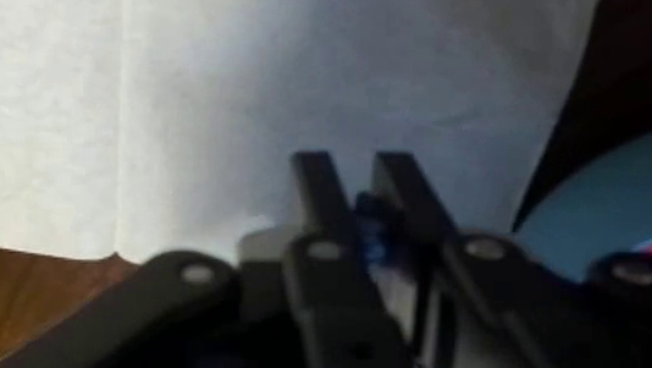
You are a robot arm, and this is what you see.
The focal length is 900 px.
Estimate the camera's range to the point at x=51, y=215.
around 271 millimeters
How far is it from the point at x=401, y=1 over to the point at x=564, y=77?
around 50 millimeters
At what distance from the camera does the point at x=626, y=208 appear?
around 218 millimeters
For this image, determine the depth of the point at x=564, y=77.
around 250 millimeters
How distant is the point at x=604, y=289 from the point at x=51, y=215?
around 189 millimeters
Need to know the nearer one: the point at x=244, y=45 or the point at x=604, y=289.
the point at x=604, y=289
